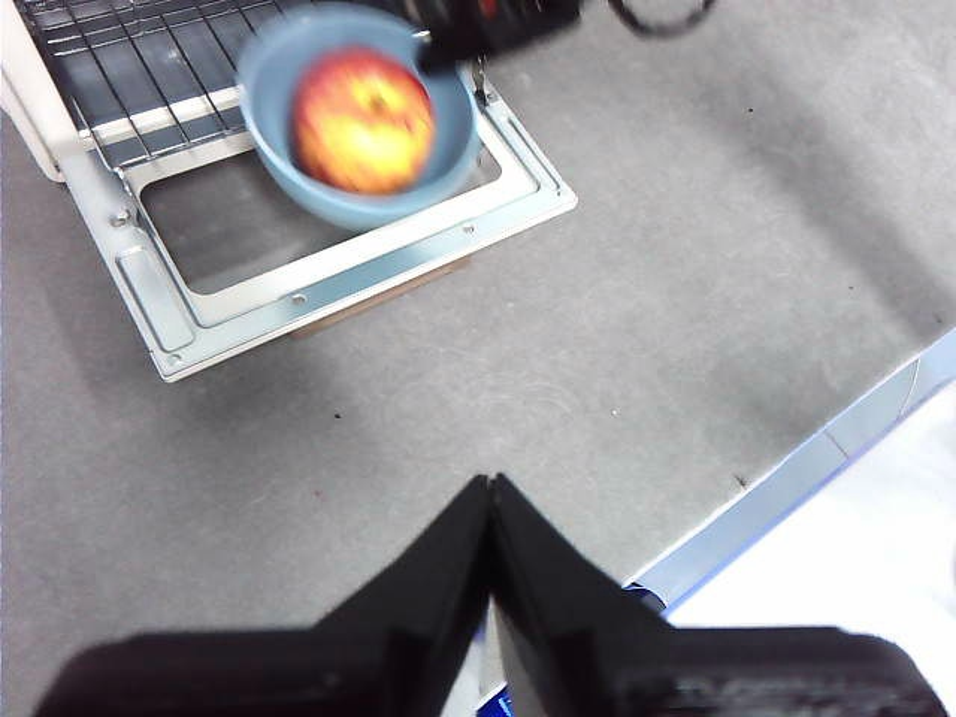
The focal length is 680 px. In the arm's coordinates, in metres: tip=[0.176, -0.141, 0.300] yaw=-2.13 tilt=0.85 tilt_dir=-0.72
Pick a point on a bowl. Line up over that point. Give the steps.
Bowl: at (271, 112)
Going straight down, the gripper lands at: (395, 647)
Gap right in the picture: about -0.096 m
Gap up in the picture: about 0.284 m
Picture right, in the arm's axes = (cos(yaw), sin(yaw)) = (cos(-2.13), sin(-2.13)) = (-0.531, -0.848)
Picture up, in the arm's axes = (-sin(yaw), cos(yaw)) = (0.848, -0.531)
Move = gap right * picture right + gap up * picture up = -0.096 * (-0.531, -0.848) + 0.284 * (0.848, -0.531) = (0.292, -0.069) m
Target = tip + move = (0.176, -0.141) + (0.292, -0.069) = (0.468, -0.210) m
Length of the move = sqrt(0.292^2 + (-0.069)^2) = 0.300 m
Lined up already (within 0.02 m)? 0.300 >= 0.02, so no
